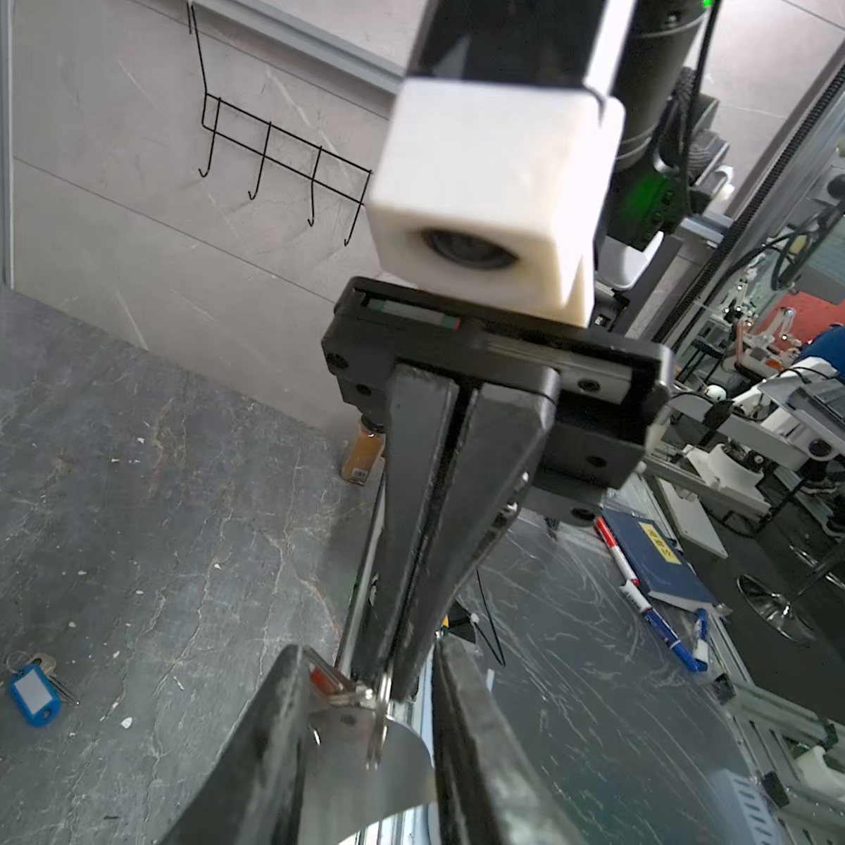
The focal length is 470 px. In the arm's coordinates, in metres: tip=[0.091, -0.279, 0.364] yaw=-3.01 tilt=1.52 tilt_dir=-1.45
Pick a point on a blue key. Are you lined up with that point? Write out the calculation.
Blue key: at (34, 694)
Going straight down, the gripper lands at: (331, 743)
Offset right in the image ≈ -0.156 m
Offset up in the image ≈ 0.158 m
Image right, in the arm's axes = (cos(yaw), sin(yaw)) = (cos(-3.01), sin(-3.01)) = (-0.991, -0.131)
Image up, in the arm's axes = (-sin(yaw), cos(yaw)) = (0.131, -0.991)
Move = offset right × image right + offset up × image up = -0.156 × (-0.991, -0.131) + 0.158 × (0.131, -0.991) = (0.175, -0.136) m
Target = tip + move = (0.091, -0.279) + (0.175, -0.136) = (0.266, -0.415) m
Distance to move = √(0.175² + (-0.136)²) = 0.222 m
Lined up (within 0.02 m)? 0.222 ≥ 0.02, so no
